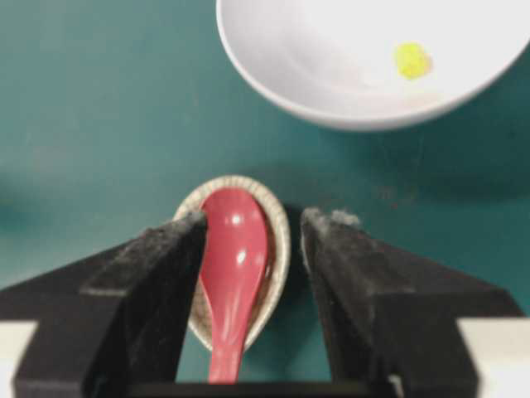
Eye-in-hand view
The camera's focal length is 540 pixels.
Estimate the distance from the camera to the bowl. 27.2 centimeters
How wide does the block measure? 1.7 centimeters
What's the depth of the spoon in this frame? 26.3 centimeters
